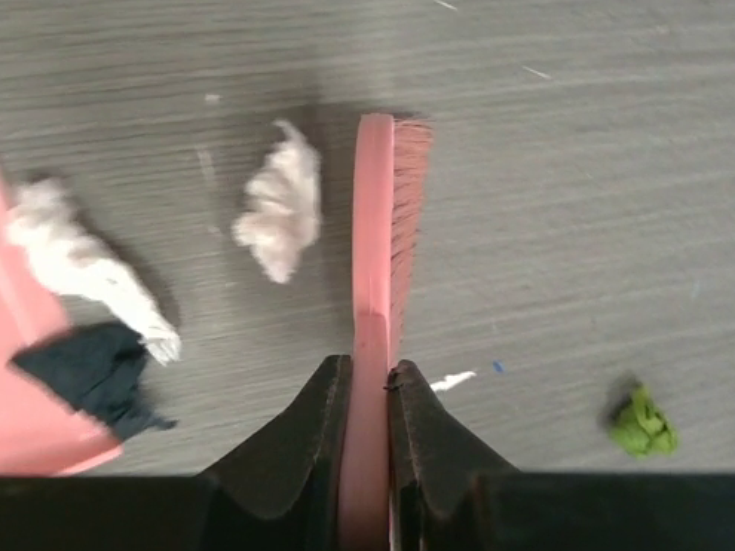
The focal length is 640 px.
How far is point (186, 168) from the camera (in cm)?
24.0
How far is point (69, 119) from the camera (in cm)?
22.3
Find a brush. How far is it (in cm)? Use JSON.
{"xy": [383, 161], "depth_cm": 17.1}
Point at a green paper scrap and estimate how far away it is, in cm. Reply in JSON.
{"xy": [642, 432], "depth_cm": 33.1}
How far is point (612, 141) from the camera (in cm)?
28.6
